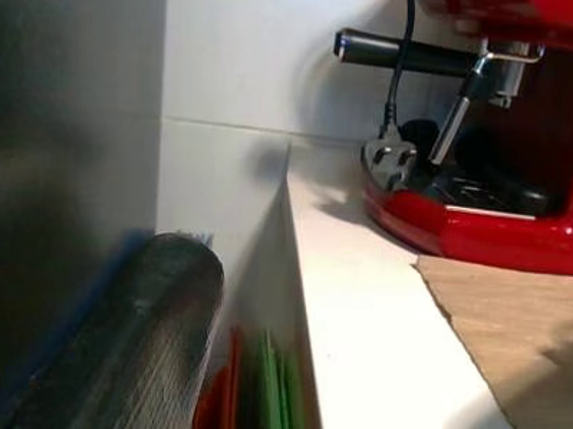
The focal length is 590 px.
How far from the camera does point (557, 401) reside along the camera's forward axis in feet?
0.853

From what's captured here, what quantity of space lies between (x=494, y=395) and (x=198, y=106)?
0.449 m

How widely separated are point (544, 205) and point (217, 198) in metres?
0.351

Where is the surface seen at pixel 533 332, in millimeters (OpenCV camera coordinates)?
(147, 70, 329)

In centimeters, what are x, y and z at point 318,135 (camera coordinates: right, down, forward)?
(3.6, -8.6, 63.5)

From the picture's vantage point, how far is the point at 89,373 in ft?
0.212

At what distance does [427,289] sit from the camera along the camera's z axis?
1.250ft

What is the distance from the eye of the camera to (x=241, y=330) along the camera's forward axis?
2.353 feet

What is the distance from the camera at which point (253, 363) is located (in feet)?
2.271

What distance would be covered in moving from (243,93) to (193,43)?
69 millimetres

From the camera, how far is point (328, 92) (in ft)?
2.036

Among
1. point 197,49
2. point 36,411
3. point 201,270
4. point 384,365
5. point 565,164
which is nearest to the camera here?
point 36,411

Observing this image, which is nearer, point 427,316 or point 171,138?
point 427,316

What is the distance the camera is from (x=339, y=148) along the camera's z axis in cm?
64.2

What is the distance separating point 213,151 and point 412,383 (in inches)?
16.55

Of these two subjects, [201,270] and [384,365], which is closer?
[201,270]

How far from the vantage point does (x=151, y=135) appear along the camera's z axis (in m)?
0.525

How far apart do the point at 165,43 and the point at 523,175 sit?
1.208 ft

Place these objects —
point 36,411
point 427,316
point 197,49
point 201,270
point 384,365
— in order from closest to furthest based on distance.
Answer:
point 36,411 < point 201,270 < point 384,365 < point 427,316 < point 197,49

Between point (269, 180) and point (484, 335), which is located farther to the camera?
point (269, 180)

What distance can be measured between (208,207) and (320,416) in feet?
1.446

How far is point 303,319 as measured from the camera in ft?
1.070

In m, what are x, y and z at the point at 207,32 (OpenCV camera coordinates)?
(-0.076, -0.181, 0.595)
